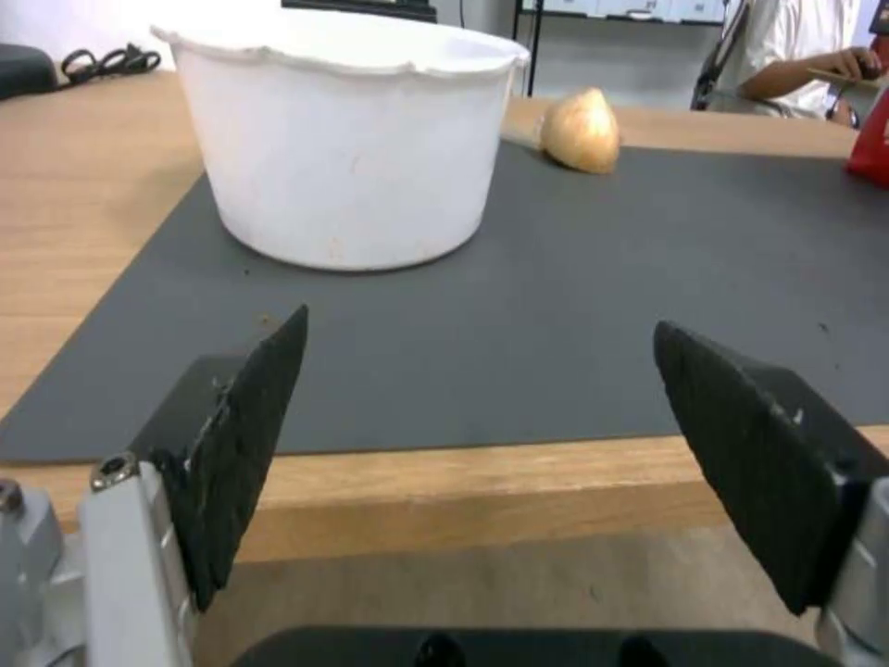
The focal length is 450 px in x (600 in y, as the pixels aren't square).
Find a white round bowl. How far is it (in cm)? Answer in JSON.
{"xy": [347, 128], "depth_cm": 24.0}
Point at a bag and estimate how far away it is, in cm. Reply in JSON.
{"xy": [862, 165], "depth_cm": 54.8}
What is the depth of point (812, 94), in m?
1.656
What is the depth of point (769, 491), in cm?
8.8
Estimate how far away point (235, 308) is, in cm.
24.5
